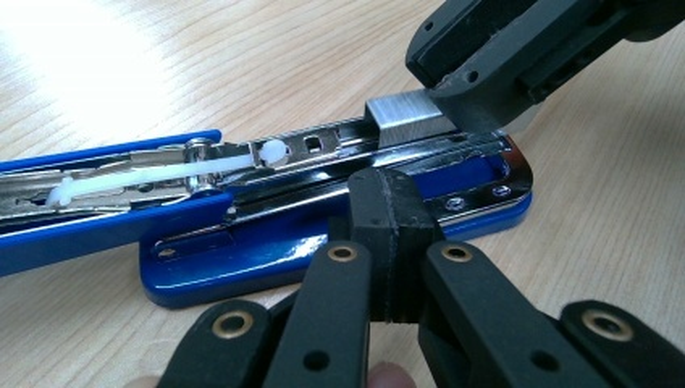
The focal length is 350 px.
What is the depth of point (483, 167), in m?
0.126
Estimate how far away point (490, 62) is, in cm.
8.2
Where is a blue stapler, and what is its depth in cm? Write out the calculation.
Location: (226, 223)
Endpoints: (251, 140), (276, 285)
Size in pixels = √((276 − 251)² + (285 − 140)²) = 147 px
Real size ≈ 4.4 cm
Distance = focal length × real size ÷ size in pixels = 350 × 4.4 ÷ 147 = 10.5 cm
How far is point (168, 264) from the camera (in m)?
0.100
